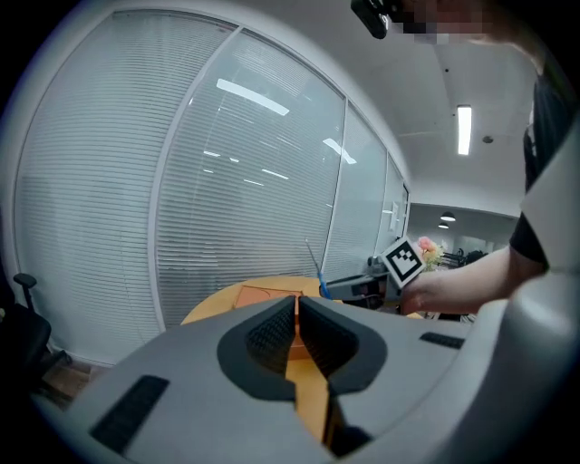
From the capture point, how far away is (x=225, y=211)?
622mm

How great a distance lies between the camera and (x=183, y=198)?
50.5cm

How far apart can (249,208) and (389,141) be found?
2.385m

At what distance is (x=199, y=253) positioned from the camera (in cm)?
58.2

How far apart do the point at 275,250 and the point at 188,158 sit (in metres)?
0.665

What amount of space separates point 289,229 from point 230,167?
1.592 ft

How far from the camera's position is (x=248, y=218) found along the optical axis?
69.5 cm

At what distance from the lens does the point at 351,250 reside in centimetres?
131.9

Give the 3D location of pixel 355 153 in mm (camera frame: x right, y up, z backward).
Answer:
(609, 733, -1127)

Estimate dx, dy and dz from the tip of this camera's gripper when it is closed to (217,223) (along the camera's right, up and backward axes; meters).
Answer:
(-0.365, 0.089, -0.500)

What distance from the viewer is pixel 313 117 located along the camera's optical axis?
80.3 centimetres

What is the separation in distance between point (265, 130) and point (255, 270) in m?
0.794

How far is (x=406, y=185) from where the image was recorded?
2486 millimetres

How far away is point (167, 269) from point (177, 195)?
349mm

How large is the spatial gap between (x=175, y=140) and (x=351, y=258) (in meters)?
1.612

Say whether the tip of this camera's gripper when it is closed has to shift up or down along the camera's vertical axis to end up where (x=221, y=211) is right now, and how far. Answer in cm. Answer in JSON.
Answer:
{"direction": "up", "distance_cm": 14.6}

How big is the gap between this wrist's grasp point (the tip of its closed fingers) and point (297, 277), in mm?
770

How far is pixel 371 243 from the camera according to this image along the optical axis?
62.95 inches

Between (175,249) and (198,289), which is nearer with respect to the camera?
(175,249)

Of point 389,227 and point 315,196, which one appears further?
point 389,227

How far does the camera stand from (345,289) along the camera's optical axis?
0.724ft

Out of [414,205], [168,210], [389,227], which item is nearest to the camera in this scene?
[168,210]

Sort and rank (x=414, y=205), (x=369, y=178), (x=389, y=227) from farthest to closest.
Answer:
(x=414, y=205) > (x=389, y=227) > (x=369, y=178)

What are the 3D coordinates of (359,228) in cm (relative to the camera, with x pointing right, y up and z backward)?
(71.2, 2.1, -134.8)

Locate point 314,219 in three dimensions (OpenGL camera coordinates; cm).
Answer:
(16.7, 7.9, -95.7)

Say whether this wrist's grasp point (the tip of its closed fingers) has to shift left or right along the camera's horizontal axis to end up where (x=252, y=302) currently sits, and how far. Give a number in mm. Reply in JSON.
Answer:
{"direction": "left", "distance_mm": 133}
